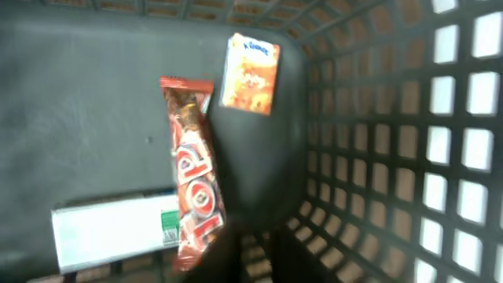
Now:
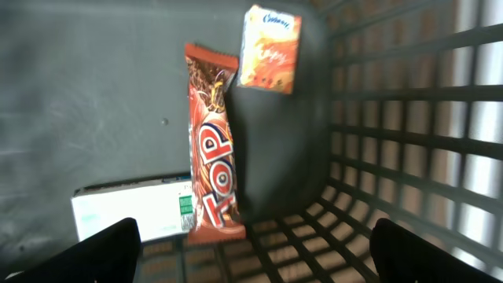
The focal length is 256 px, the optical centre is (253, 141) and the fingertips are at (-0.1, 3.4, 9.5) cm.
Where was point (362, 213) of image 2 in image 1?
[336, 227]
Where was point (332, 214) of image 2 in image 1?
[307, 228]
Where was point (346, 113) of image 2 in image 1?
[320, 134]
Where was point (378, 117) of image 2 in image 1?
[349, 138]
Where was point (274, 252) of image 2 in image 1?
[253, 266]
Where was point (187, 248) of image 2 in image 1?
[167, 263]
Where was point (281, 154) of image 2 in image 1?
[261, 171]
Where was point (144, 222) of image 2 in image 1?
[125, 238]
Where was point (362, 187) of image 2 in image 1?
[336, 202]
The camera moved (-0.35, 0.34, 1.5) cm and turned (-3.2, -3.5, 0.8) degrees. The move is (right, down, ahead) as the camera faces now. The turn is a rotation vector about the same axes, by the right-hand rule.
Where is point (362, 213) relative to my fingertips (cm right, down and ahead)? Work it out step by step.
Match in image 1: (336, 227)
Lens distortion: small
Without the rotation = (336, 227) rotated by (3.2, 3.5, -0.8) degrees = (353, 212)
Disparity in x = 353 - 362 = -9 px, too small to triangulate
Depth by eye: about 24.9 cm
Right of the camera = (x - centre x) * depth / focal length = (362 - 253) * 24.9 / 256 = 10.6 cm
Down from the camera = (y - centre y) * depth / focal length = (213 - 141) * 24.9 / 256 = 7.0 cm
From the fingertips = (right, down, depth) - fingertips = (10.6, 7.0, 24.9) - (-0.1, 3.4, 9.5) = (10.7, 3.6, 15.4) cm
Between the fingers? no
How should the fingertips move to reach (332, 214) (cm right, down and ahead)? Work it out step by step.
Match in image 1: (307, 228)
Lens distortion: small
Without the rotation = (307, 228) rotated by (3.2, 3.5, -0.8) degrees = (324, 213)
Disparity in x = 324 - 332 = -8 px, too small to triangulate
Depth by eye: about 27.0 cm
Right of the camera = (x - centre x) * depth / focal length = (332 - 253) * 27.0 / 256 = 8.3 cm
Down from the camera = (y - centre y) * depth / focal length = (214 - 141) * 27.0 / 256 = 7.7 cm
From the fingertips = (right, down, depth) - fingertips = (8.3, 7.7, 27.0) - (-0.1, 3.4, 9.5) = (8.4, 4.3, 17.5) cm
Between the fingers? no
